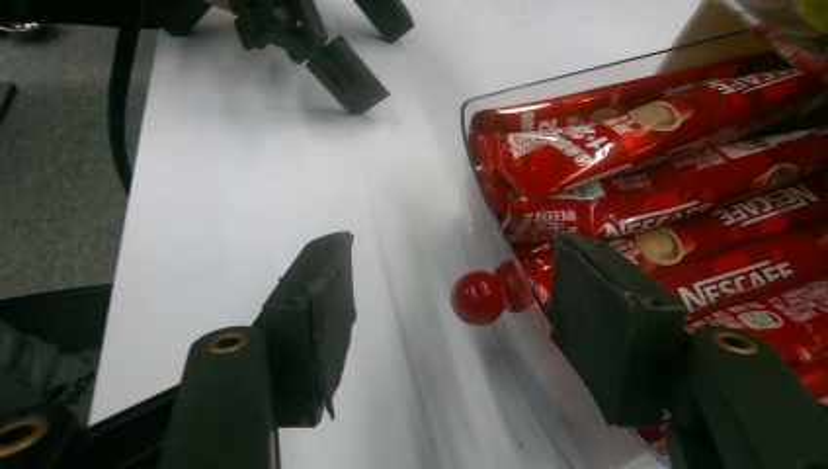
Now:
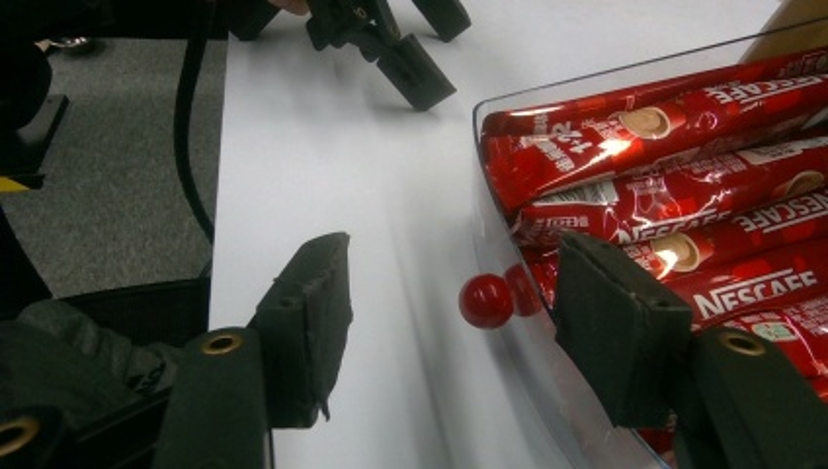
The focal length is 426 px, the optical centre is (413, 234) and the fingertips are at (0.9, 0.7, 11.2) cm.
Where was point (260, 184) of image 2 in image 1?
[181, 187]
